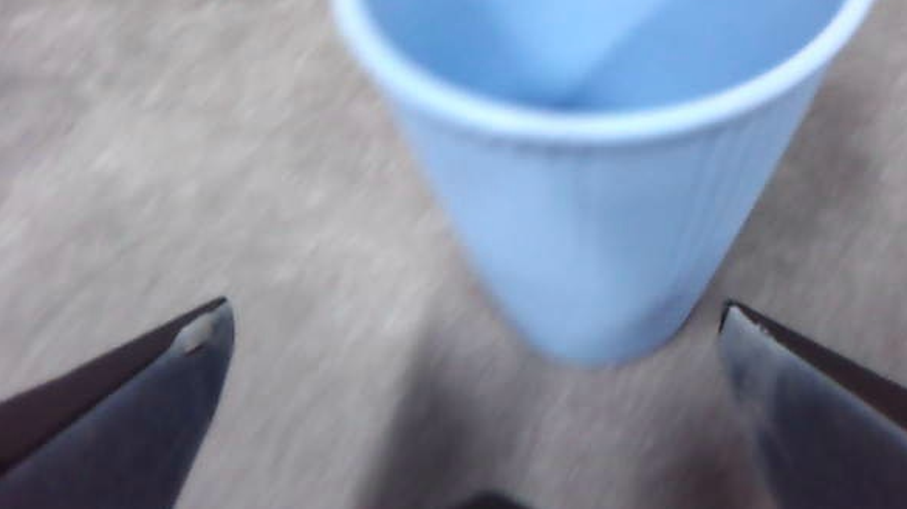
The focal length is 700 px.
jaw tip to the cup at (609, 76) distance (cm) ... 7.4
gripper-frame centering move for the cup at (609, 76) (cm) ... right 3.3, then up 3.4
